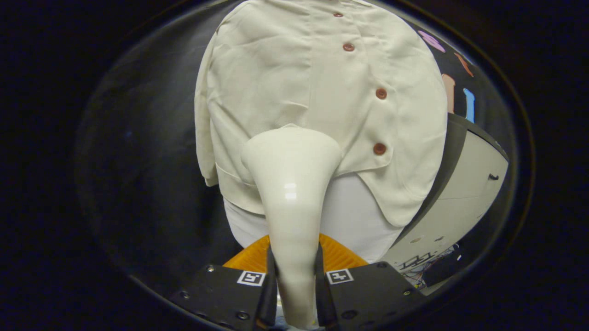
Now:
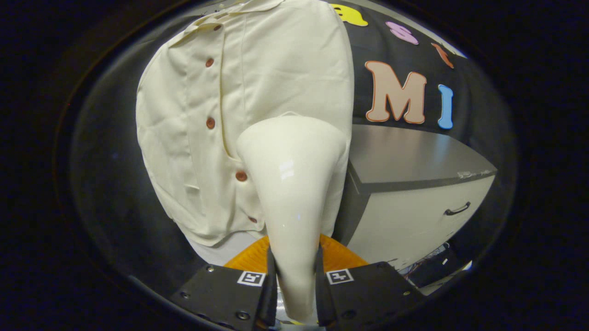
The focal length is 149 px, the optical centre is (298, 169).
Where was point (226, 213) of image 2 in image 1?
[345, 137]
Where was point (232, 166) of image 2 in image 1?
[374, 81]
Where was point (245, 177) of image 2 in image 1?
[385, 95]
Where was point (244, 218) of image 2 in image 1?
[366, 148]
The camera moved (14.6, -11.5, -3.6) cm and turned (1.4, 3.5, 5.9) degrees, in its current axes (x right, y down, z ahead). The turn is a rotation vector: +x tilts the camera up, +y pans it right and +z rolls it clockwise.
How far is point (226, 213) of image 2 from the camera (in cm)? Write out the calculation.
Match in image 1: (345, 137)
Lens distortion: too large to triangulate
Depth by eye ≈ 19.4 cm
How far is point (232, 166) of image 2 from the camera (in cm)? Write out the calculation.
Match in image 1: (374, 81)
Lens distortion: too large to triangulate
Depth by eye ≈ 16.7 cm
